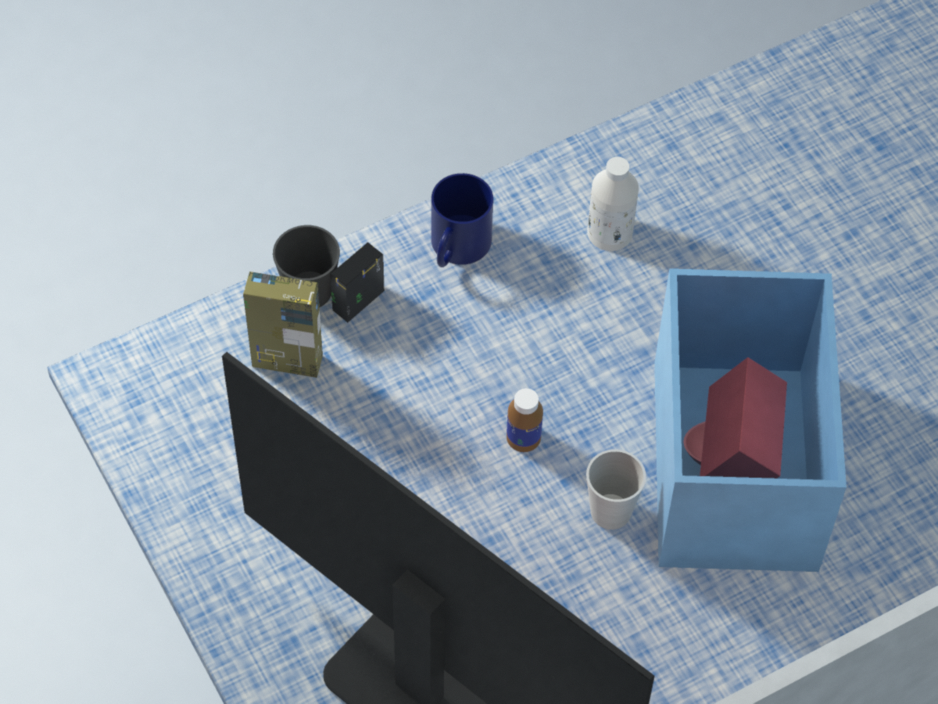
(1) Is the separation between the bottle at (524,421) and the camera under 1.2 meters?
Solution: no
(2) Next: the mug at (461,219) or the monitor at (411,576), which is closer to the camera?
Solution: The monitor is closest.
(3) From the camera, how far is the box at (357,281)? A rough figure will do.
Solution: Its depth is about 3.0 meters.
(4) Not the pixel distance, the real one: how far is the mug at (461,219) from the monitor at (411,576)? A rough figure will do.
Solution: That's roughly 0.7 meters.
